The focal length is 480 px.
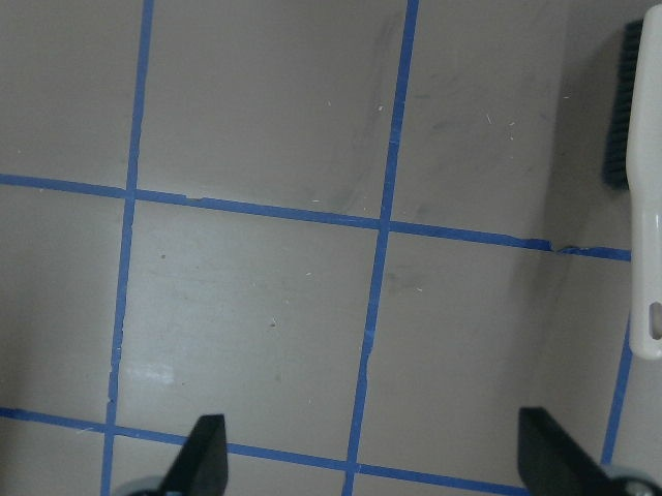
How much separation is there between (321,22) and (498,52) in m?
0.161

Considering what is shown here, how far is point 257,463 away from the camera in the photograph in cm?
47.7

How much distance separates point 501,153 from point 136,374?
1.344ft

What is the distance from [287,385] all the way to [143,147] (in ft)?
0.877

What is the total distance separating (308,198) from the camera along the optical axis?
45.0 centimetres

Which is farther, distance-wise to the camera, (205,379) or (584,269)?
(205,379)

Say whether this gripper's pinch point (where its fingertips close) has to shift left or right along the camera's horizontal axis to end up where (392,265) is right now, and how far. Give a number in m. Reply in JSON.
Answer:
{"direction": "right", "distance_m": 0.044}

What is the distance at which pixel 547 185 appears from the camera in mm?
435

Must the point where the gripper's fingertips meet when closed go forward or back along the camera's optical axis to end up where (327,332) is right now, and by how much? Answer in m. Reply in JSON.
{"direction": "forward", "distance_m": 0.300}

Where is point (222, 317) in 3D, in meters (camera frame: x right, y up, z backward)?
(-0.106, -0.066, -0.466)

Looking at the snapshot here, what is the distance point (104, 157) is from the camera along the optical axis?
459 millimetres

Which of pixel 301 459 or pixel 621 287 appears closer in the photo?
pixel 621 287

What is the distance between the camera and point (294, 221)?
453mm

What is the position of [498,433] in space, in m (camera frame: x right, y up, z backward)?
(0.158, -0.176, -0.458)

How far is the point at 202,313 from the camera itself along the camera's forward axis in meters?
0.467

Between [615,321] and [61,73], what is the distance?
1.867 ft

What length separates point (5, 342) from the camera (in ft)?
1.586

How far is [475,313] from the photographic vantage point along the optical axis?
1.474 feet

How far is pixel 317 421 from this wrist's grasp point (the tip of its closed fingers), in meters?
0.328

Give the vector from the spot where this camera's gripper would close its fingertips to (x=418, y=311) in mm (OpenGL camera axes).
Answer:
(69, 0, -292)

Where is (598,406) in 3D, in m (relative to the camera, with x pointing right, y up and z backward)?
(0.250, -0.147, -0.449)

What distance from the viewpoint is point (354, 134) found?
442 mm

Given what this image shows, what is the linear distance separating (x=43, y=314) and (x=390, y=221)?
35.5cm

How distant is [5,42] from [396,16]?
37.1 cm
